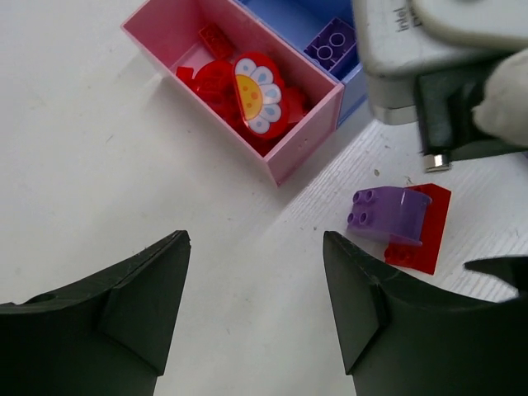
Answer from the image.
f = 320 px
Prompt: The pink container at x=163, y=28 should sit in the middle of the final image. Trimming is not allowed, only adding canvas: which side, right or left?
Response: left

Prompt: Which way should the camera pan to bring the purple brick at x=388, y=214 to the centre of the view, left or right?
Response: right

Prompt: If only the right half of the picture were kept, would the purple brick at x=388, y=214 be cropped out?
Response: no

